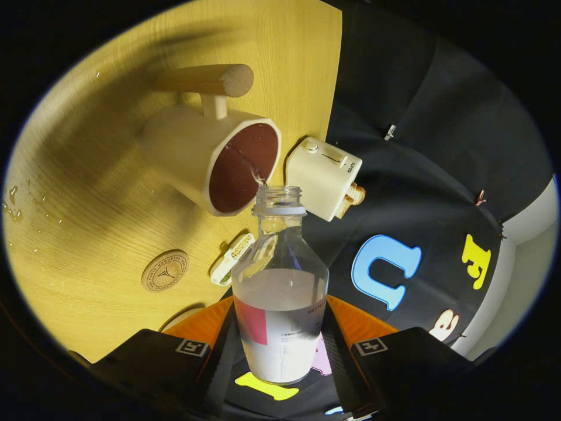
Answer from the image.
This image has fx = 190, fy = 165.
Between the round wooden coaster at (165, 271) and the point at (152, 325), the distance is 16 cm.
The camera's distance to the cream cup at (208, 155) comes out to 8 cm.
The cream cup at (208, 155) and the point at (317, 280) sit about 9 cm from each other.
Depth-wise, of the small cream toaster at (323, 176) and the round wooden coaster at (165, 271), the nearer is the round wooden coaster.
The camera's distance to the point at (305, 160) comes out to 41 cm.
Looking through the camera, the point at (258, 207) is about 11 cm away.
The distance between the lens and the point at (152, 325) is 23 cm.
The 3D distance between the point at (258, 207) and the small cream toaster at (323, 176) comes to 32 cm.
